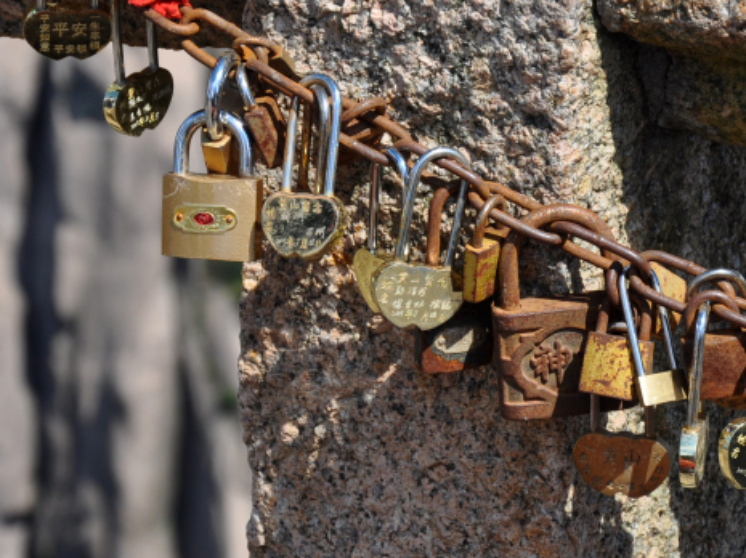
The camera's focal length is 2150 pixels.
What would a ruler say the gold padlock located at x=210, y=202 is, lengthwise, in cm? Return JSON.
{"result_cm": 6.9}
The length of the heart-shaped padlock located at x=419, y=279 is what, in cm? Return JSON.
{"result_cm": 8.2}
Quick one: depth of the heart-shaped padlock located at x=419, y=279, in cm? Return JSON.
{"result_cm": 98.4}
